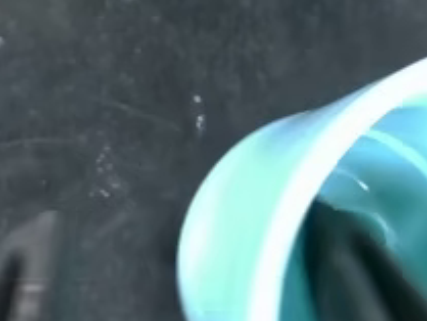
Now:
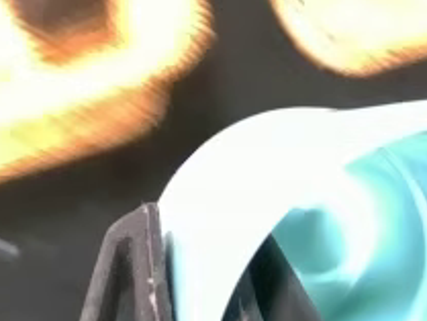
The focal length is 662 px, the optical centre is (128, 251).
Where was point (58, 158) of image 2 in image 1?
out of view
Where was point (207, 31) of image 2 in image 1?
out of view
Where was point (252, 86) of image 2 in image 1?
out of view
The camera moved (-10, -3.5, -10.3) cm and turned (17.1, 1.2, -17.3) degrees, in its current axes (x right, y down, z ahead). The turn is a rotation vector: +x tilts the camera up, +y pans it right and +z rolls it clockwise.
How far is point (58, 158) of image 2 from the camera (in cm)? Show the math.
In image 1: out of view, so can't triangulate
Estimated depth ≈ 26.6 cm
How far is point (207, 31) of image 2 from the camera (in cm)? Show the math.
In image 1: out of view, so can't triangulate
Estimated depth ≈ 29.5 cm
